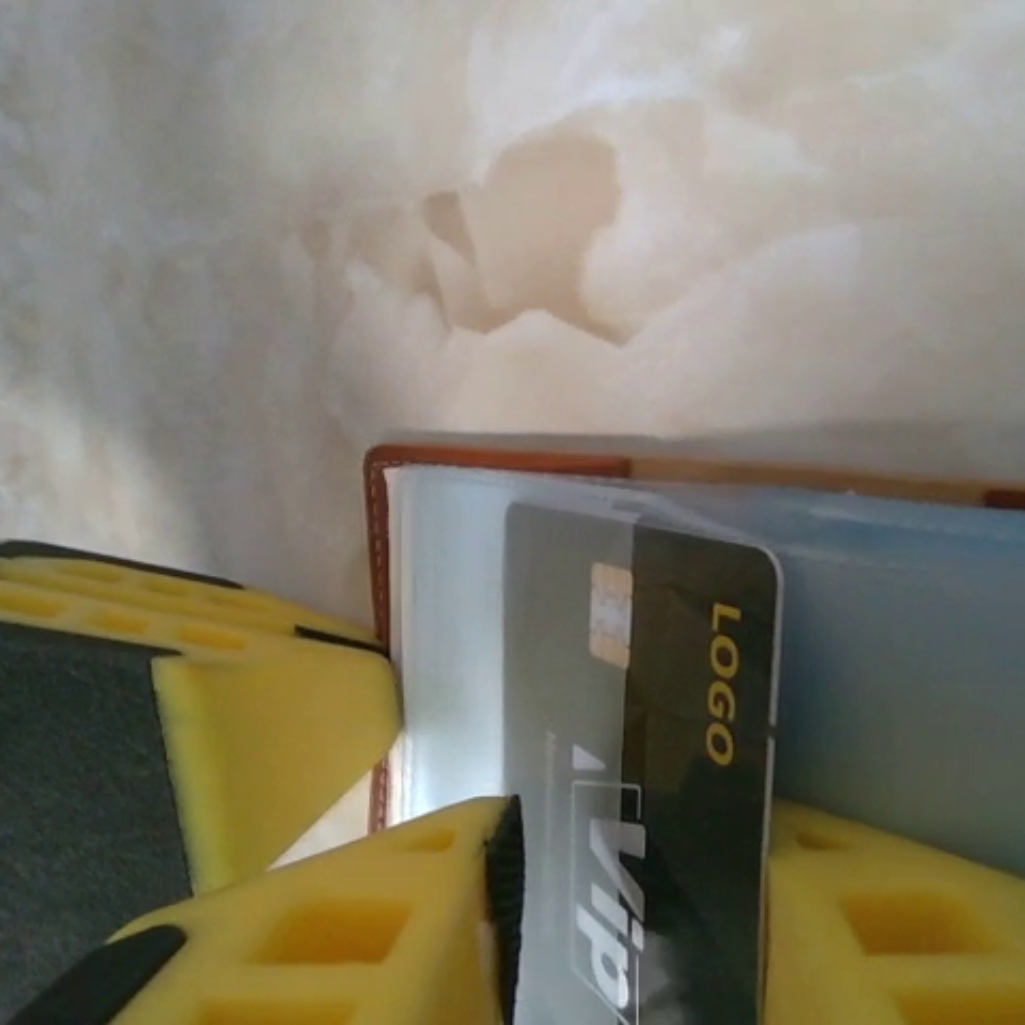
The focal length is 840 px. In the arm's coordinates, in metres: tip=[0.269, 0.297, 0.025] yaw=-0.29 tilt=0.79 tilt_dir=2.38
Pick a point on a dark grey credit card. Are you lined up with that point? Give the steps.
Dark grey credit card: pixel (643, 624)
Where the gripper would land if it went straight down: (627, 839)
Gap right in the image ~ 0.003 m
Gap up in the image ~ 0.025 m
Image right, in the arm's axes = (cos(yaw), sin(yaw)) = (cos(-0.29), sin(-0.29)) = (0.958, -0.286)
Image up, in the arm's axes = (-sin(yaw), cos(yaw)) = (0.286, 0.958)
Move = gap right * image right + gap up * image up = 0.003 * (0.958, -0.286) + 0.025 * (0.286, 0.958) = (0.010, 0.023) m
New position = tip + move = (0.269, 0.297) + (0.010, 0.023) = (0.279, 0.320) m
Distance to move = sqrt(0.010**2 + 0.023**2) = 0.025 m
Lined up (within 0.02 m)? 0.025 >= 0.02, so no
